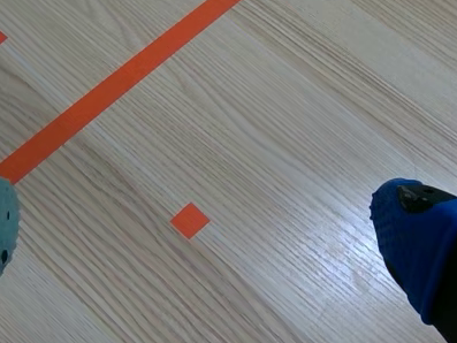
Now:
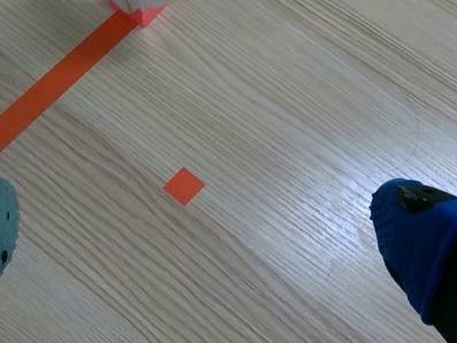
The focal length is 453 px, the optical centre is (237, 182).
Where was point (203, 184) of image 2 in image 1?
[208, 220]
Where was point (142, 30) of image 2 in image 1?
[161, 72]
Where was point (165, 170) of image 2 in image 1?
[173, 205]
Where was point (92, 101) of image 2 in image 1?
[110, 136]
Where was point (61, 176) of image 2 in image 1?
[76, 204]
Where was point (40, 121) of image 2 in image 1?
[61, 151]
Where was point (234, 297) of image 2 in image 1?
[230, 330]
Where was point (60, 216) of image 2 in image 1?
[72, 242]
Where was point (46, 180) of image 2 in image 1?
[62, 207]
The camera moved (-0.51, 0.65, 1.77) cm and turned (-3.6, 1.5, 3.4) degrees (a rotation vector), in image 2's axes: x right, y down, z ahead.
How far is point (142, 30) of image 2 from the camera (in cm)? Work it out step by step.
Same point in image 1: (161, 72)
Lens distortion: small
Corrected for the turn = (161, 72) rotated by (3.6, -1.5, -3.4) degrees = (140, 46)
Parallax in y = 46 - 30 = 16 px
Pixels from centre = 46 - 182 = -136 px
Depth = (focal length × move down - pixels from centre × move ahead) / parallax = (453 × 0.65 - (-136) × 1.77) / 16 = (294.45 - (-240.72)) / 16 = 535.17 / 16 = 33.4 cm
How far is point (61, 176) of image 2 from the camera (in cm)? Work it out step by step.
Same point in image 1: (76, 204)
Lens distortion: small
Corrected for the turn = (76, 204) rotated by (3.6, -1.5, -3.4) degrees = (64, 186)
Parallax in y = 186 - 176 = 10 px
Pixels from centre = 186 - 182 = 4 px
Depth = (focal length × move down - pixels from centre × move ahead) / parallax = (453 × 0.65 - 4 × 1.77) / 10 = (294.45 - 7.08) / 10 = 287.37 / 10 = 28.7 cm
